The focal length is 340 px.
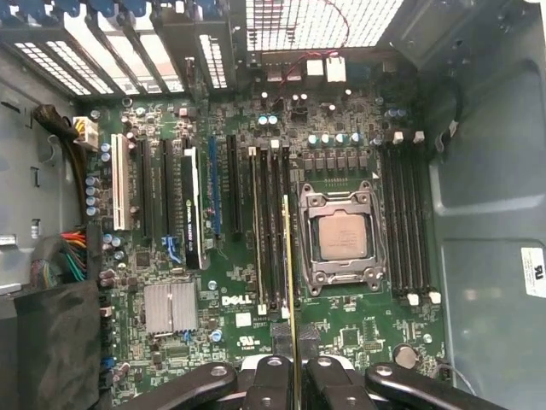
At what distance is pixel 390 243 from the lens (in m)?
0.315

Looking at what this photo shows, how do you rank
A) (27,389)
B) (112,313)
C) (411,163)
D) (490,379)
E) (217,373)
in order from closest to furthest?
(217,373) < (27,389) < (490,379) < (112,313) < (411,163)

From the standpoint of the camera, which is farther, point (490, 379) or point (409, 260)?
point (409, 260)

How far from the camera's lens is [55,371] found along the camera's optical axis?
216 millimetres

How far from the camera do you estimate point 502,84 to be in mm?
228

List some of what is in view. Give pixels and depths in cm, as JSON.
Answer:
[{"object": "CPU socket", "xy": [341, 237], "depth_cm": 30.9}]

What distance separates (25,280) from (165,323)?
0.112 metres

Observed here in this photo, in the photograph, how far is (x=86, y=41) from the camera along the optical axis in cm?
22.6

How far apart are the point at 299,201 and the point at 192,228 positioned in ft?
0.360

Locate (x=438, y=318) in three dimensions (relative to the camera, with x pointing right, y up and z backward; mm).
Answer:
(156, -101, -314)

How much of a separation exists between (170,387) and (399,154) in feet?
0.966

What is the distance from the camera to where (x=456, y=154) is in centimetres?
28.8

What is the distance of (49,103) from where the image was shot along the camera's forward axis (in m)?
0.271

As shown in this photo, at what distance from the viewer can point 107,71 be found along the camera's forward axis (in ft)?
0.874

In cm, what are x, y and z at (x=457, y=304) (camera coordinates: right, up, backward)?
(16.4, -8.3, -29.5)

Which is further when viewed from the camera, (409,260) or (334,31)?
(409,260)

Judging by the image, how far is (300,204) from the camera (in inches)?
12.36

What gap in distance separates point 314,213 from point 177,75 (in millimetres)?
168
